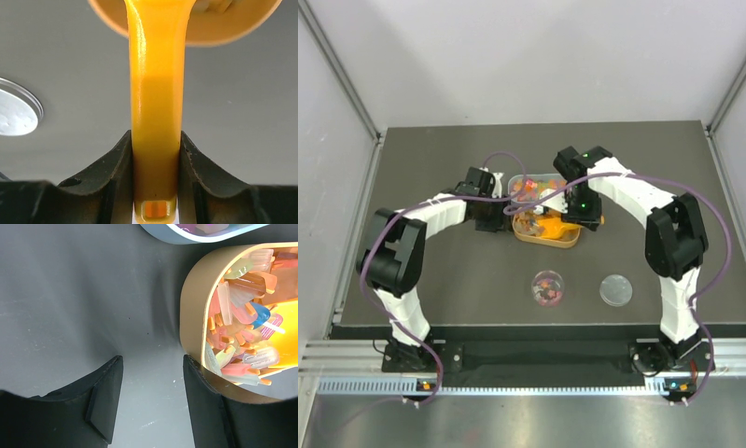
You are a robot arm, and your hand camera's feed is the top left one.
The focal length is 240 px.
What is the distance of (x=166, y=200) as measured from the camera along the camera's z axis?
0.387 ft

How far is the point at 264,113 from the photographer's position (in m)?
0.259

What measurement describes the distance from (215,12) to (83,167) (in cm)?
29.9

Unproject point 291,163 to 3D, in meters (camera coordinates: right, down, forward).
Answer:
(0.216, 0.079, 0.354)

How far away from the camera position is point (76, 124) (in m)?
0.281

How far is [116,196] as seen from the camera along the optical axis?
7.1 centimetres

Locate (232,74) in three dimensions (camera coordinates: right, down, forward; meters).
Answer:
(0.077, -0.035, 0.215)

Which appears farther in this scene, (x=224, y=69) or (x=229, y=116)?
(x=229, y=116)

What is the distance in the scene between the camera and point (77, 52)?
0.200 meters

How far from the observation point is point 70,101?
248 millimetres

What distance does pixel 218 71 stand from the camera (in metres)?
0.213

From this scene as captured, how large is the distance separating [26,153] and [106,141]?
0.116 metres

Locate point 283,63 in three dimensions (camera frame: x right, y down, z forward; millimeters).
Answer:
(119, -43, 204)

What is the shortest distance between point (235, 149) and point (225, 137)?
35 mm

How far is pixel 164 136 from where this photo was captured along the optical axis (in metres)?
0.105

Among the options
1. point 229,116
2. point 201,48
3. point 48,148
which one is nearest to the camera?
point 201,48

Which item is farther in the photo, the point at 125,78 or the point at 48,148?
the point at 48,148

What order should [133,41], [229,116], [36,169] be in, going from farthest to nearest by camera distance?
[36,169]
[229,116]
[133,41]

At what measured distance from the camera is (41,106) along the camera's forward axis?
254mm

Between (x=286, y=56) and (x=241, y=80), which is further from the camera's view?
(x=241, y=80)

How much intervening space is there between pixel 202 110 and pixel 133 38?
0.181 m

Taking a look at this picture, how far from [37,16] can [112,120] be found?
0.435ft

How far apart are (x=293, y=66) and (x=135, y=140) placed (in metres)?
0.175
